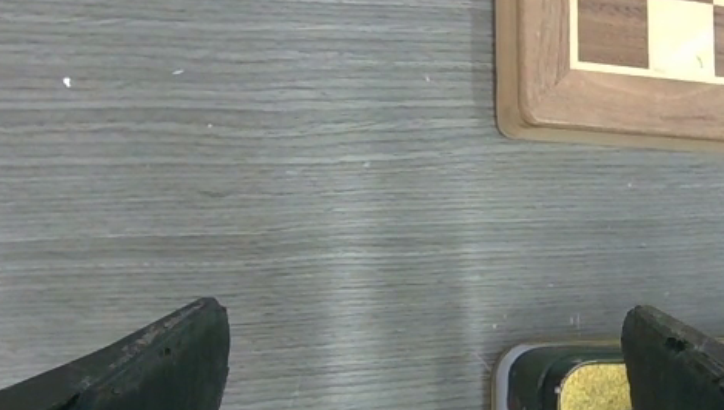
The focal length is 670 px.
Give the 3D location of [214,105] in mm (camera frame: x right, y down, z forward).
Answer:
(-52, -35, 250)

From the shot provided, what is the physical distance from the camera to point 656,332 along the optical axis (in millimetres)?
120

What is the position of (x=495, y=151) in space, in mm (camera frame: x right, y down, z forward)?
(54, -21, 264)

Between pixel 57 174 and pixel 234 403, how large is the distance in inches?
3.89

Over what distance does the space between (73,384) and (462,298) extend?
17.7cm

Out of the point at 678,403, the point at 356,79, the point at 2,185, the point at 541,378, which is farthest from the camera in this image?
the point at 356,79

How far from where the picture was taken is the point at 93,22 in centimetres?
24.7

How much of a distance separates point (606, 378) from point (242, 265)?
0.488ft

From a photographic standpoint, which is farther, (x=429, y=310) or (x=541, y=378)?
(x=429, y=310)

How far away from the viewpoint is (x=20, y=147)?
0.238 metres

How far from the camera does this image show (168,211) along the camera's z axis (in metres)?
0.243

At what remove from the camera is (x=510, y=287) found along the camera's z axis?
10.18 inches

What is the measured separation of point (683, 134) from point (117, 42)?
0.213m

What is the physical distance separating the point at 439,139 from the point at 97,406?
188 mm

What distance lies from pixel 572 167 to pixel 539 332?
0.069m

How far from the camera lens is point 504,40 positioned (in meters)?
0.260

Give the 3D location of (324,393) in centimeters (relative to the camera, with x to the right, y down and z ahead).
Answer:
(-1.3, 6.9, 24.3)

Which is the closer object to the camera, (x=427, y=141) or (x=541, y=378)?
(x=541, y=378)

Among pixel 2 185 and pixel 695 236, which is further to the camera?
pixel 695 236

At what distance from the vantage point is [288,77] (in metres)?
0.255

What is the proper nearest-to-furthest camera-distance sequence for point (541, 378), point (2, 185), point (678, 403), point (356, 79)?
point (678, 403) < point (541, 378) < point (2, 185) < point (356, 79)

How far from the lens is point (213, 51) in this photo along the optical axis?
0.252 meters

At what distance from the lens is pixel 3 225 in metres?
0.234
